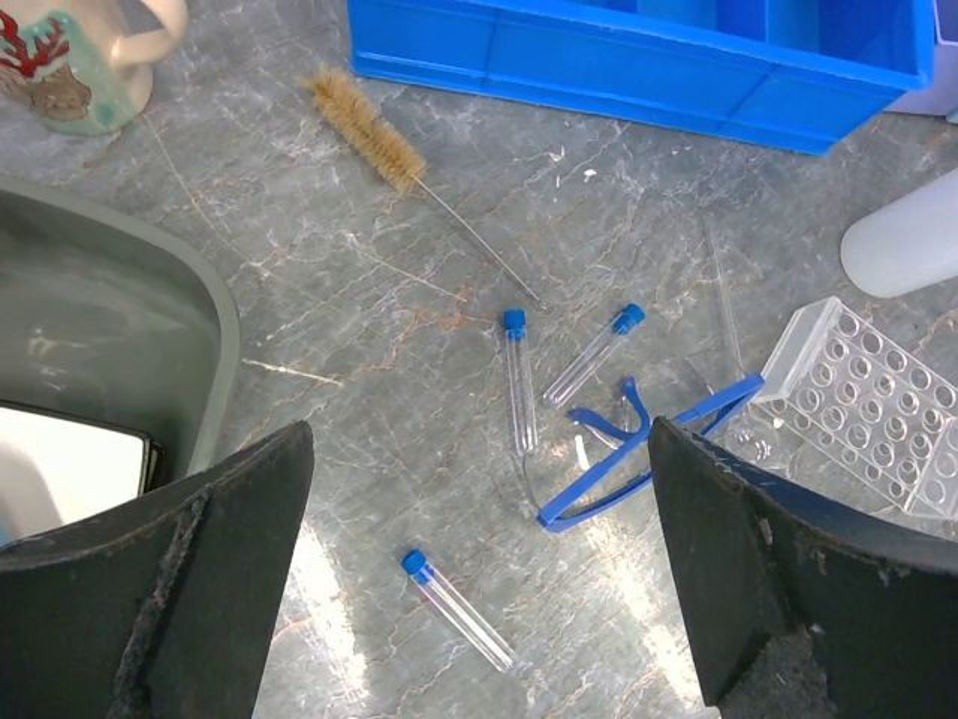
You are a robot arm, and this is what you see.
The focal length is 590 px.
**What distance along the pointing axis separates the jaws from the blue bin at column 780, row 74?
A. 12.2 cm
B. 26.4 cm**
B

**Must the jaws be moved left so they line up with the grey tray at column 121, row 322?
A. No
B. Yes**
B

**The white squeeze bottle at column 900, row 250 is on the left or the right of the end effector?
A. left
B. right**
B

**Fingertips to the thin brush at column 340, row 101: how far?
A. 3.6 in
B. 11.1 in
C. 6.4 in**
B

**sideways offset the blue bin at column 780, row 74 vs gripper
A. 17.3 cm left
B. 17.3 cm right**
B

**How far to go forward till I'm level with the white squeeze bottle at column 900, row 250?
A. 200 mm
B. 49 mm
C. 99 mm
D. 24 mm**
A

